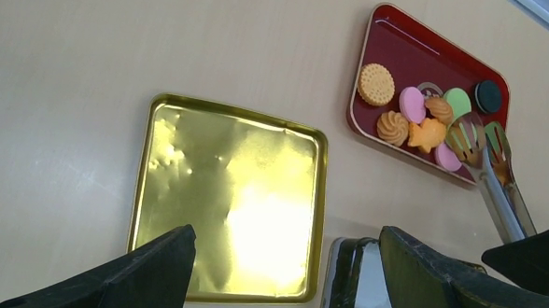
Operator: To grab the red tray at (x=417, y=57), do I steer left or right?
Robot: That's right.
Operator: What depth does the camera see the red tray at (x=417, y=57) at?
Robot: 454 mm from the camera.
